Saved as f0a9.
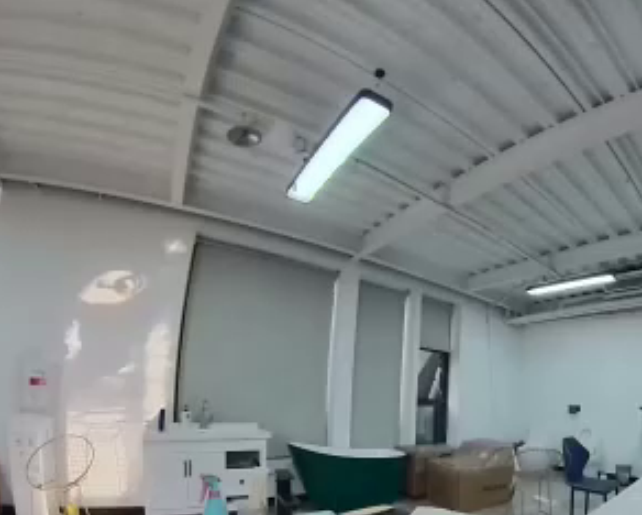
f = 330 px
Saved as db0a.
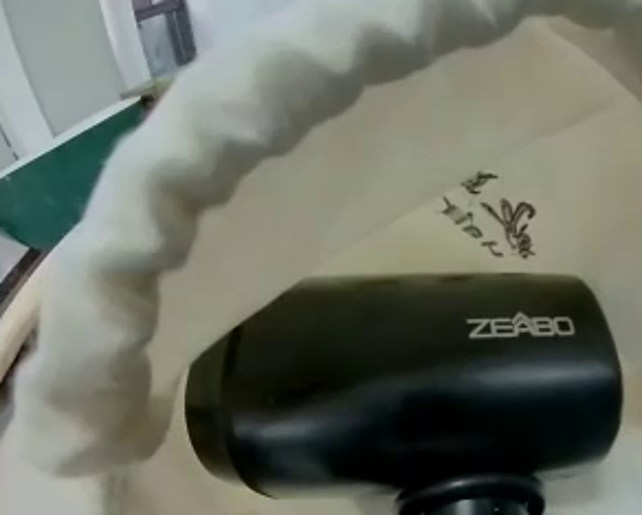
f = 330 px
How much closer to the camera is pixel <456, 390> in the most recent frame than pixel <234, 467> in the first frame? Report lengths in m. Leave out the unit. 2.38
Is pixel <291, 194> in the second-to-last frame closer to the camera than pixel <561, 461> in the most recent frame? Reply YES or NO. NO
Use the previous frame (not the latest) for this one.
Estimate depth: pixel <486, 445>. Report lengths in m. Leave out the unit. 2.79
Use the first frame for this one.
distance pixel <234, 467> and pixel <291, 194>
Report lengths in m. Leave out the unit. 2.13
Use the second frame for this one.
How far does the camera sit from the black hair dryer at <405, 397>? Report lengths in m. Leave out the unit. 0.07
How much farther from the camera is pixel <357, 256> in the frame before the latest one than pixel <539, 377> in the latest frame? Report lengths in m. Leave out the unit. 3.80
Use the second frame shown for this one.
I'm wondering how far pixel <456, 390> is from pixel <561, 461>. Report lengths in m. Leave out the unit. 0.04
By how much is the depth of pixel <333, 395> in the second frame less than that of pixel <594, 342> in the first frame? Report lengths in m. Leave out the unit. 3.37
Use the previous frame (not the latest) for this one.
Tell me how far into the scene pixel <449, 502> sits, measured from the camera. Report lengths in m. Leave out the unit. 2.35
